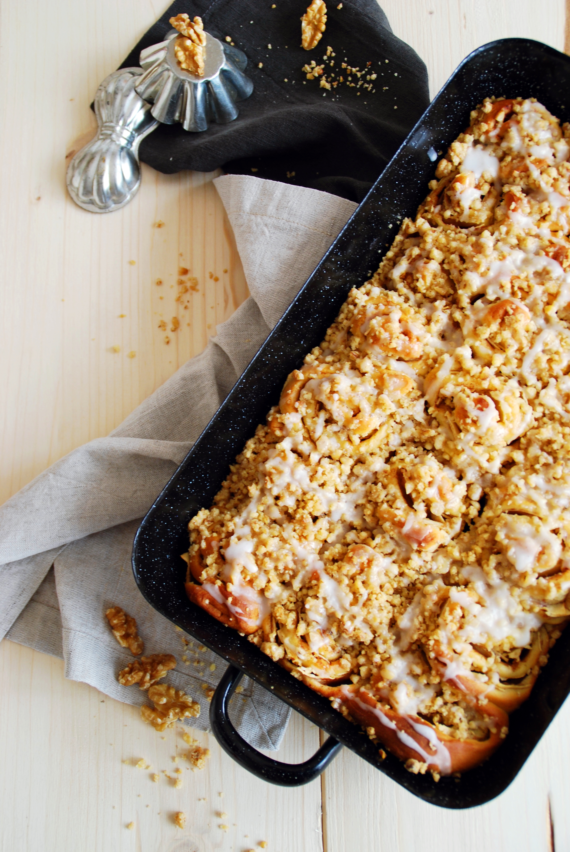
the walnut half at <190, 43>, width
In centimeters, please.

2.0 cm.

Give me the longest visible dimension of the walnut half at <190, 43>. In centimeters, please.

4.0 cm.

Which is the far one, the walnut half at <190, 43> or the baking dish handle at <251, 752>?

The walnut half.

